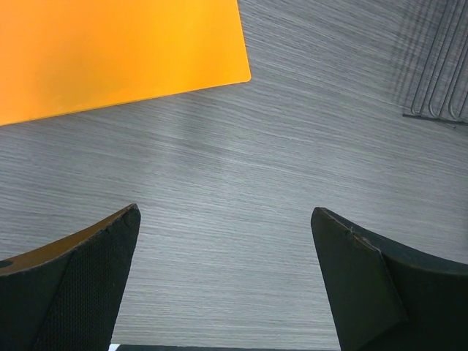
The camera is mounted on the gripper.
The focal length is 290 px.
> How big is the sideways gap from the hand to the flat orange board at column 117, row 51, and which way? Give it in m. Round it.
0.10 m left
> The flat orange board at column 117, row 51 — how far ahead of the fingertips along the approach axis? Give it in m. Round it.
approximately 0.17 m
